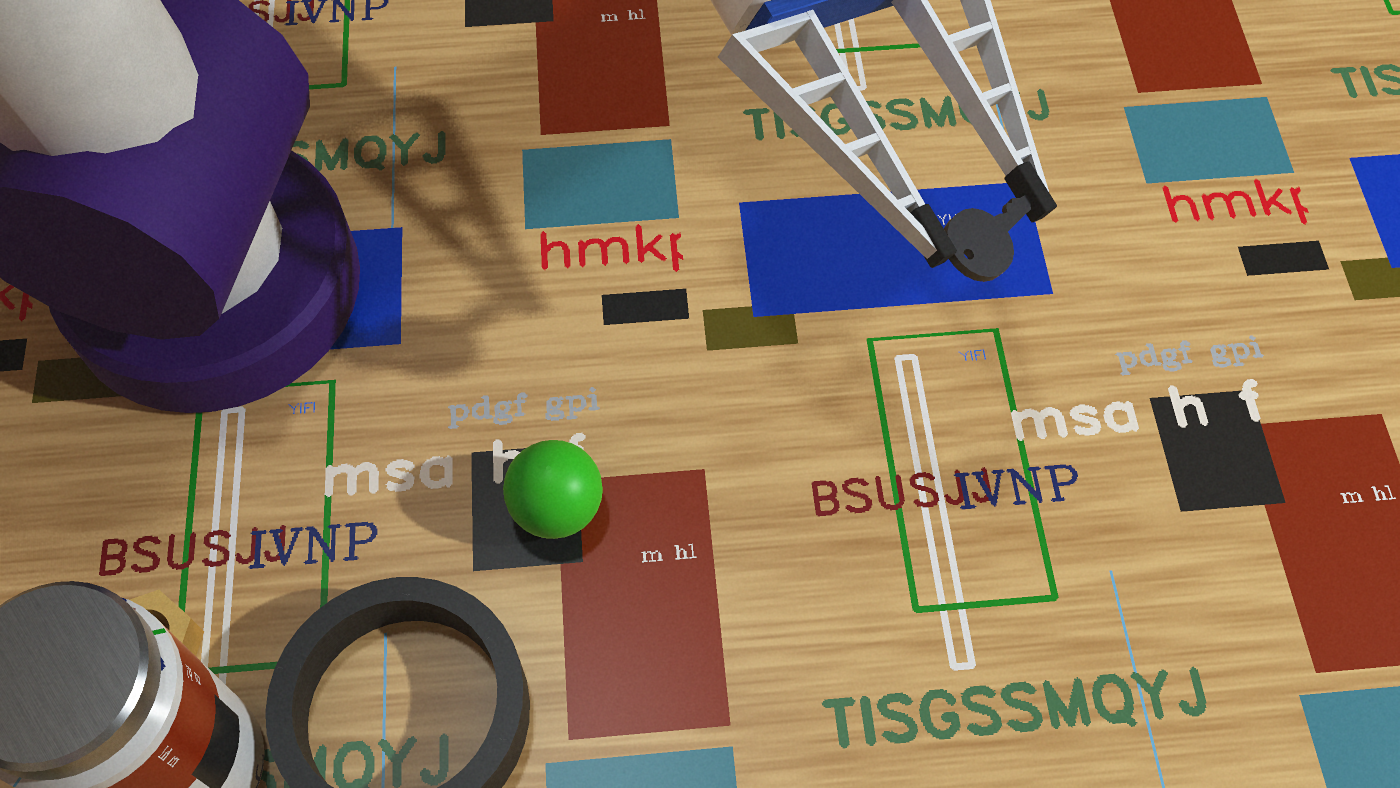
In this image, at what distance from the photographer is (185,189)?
50.3cm

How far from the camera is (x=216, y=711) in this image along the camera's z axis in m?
0.473

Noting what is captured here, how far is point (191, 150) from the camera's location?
50.7 centimetres

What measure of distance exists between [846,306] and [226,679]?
304mm

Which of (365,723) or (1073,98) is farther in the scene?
(1073,98)

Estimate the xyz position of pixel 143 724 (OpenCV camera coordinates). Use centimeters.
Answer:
(-17.0, 10.1, 42.6)

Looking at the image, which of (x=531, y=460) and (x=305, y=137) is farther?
(x=305, y=137)

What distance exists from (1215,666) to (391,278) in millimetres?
388

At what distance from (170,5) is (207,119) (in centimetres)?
4.7

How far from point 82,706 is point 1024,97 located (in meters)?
0.498

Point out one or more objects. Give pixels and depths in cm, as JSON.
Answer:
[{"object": "ball", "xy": [552, 489], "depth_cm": 54.3}]

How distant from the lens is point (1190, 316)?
0.625 meters

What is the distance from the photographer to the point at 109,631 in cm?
42.3

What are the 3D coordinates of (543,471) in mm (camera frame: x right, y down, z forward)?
(-61, 30, 544)

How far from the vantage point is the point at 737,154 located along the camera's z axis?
0.667 metres

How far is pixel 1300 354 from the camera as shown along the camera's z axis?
0.615m

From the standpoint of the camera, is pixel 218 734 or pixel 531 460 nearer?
pixel 218 734

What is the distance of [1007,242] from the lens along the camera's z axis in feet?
1.567
